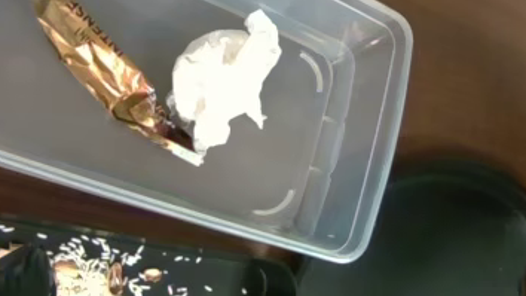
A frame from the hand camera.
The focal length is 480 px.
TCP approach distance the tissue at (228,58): 269 mm.
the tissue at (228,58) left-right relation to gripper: Left.
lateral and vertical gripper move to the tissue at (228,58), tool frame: 47 mm to the left and 63 mm down.
